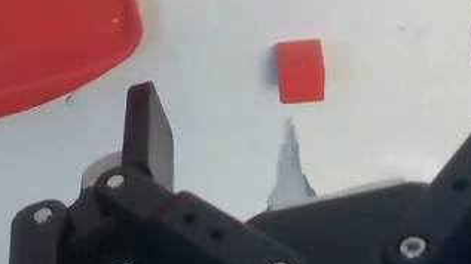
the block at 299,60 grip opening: 0.029 meters
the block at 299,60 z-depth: 0.577 meters
